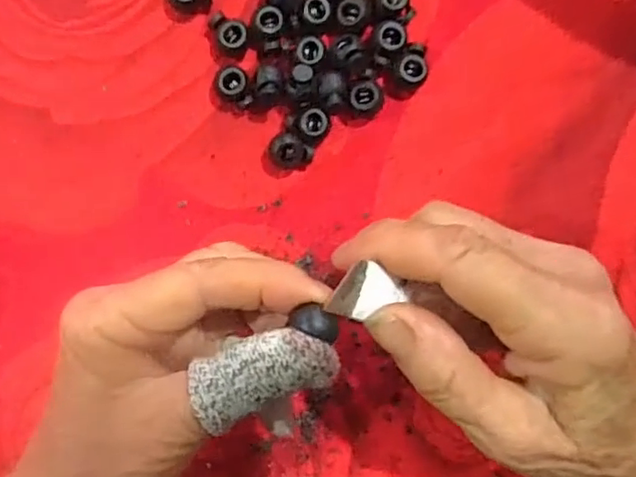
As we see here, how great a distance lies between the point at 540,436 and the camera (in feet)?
0.60

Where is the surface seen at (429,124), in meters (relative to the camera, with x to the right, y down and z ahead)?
(0.047, -0.051, 0.272)

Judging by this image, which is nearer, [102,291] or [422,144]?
[102,291]

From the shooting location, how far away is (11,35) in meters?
0.24

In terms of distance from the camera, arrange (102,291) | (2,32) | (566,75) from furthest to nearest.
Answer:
(566,75)
(2,32)
(102,291)

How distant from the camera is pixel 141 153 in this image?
253 mm

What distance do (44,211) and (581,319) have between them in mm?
207

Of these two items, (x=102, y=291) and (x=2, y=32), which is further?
(x=2, y=32)

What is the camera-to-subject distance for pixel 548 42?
27.9 centimetres

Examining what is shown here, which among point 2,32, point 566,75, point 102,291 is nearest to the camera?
point 102,291

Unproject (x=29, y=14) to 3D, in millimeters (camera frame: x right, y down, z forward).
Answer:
(-124, -96, 240)

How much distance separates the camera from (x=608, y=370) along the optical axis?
0.17 m

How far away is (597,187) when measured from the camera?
28.3cm

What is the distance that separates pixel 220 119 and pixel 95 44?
0.06 meters

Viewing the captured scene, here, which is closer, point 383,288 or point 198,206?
point 383,288

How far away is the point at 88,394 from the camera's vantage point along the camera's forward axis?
0.589ft

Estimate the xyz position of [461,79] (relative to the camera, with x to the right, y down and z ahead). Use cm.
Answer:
(6.2, -7.1, 27.4)

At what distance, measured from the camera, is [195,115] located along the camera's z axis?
25.7 cm

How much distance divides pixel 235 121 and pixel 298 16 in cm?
5.1

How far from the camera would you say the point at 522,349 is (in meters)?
0.18

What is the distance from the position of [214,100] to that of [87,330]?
122 mm

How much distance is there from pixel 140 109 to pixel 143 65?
19 mm
